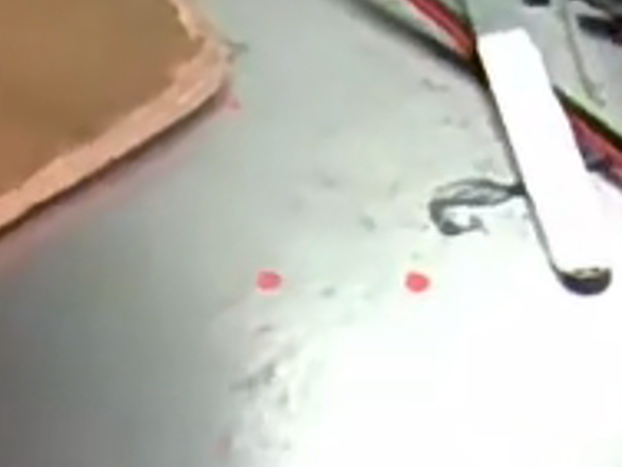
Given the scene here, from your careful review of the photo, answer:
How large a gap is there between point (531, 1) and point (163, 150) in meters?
0.078

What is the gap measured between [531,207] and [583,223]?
1.0cm

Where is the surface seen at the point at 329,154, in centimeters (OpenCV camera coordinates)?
(0.4, -1.5, 35.1)

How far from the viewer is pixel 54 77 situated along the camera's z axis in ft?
1.176

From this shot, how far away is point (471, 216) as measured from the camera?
1.095 ft

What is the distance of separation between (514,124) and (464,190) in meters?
0.016

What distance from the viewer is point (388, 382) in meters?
0.329

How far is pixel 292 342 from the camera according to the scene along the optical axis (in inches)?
12.98

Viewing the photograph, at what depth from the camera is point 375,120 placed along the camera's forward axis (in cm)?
35.6

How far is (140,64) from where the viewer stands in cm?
35.8

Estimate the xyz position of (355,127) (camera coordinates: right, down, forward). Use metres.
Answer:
(0.009, -0.020, 0.354)

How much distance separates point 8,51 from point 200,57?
3.8 cm

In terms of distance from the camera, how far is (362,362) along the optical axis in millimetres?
328

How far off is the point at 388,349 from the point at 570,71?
0.228 feet

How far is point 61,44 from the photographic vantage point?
0.366 metres

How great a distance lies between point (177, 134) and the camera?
355mm

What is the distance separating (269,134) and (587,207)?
0.064m

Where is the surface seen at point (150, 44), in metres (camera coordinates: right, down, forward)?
(-0.031, -0.036, 0.361)
